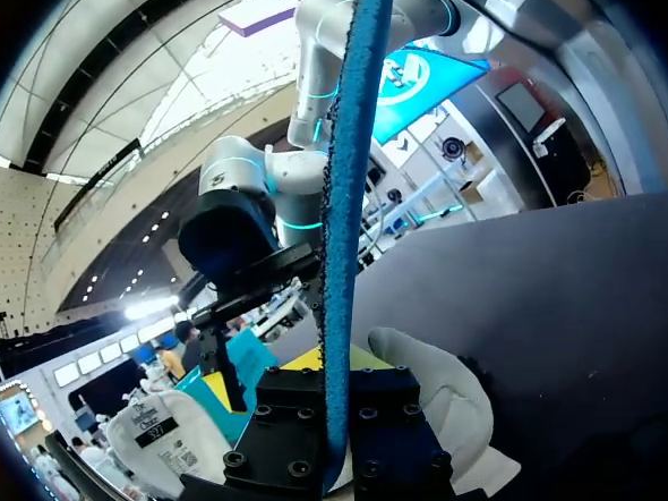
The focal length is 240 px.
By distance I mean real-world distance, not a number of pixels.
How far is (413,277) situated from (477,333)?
0.294 metres

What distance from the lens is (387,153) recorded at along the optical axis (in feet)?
14.895

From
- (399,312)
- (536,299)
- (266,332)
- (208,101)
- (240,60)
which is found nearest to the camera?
(536,299)

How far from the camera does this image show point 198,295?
19.022 ft

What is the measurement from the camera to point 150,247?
538.1 centimetres

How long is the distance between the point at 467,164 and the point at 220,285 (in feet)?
9.128

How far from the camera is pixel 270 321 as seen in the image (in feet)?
7.203

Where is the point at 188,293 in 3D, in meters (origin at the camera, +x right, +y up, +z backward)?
(-4.068, -1.173, -5.737)

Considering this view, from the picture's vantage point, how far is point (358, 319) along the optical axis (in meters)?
0.523

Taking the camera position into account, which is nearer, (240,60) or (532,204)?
(532,204)

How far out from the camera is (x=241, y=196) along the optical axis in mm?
180

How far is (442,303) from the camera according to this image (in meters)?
0.321

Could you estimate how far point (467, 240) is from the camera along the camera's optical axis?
1.442 ft

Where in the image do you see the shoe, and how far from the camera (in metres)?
[450,401], 0.076 metres

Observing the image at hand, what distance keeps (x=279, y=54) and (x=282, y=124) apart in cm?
190.2

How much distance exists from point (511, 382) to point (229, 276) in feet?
0.827

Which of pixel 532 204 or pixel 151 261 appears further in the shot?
pixel 151 261

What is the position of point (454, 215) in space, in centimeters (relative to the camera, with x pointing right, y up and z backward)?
(184.7, 53.4, -332.2)

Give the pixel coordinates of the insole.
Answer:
[345, 202]
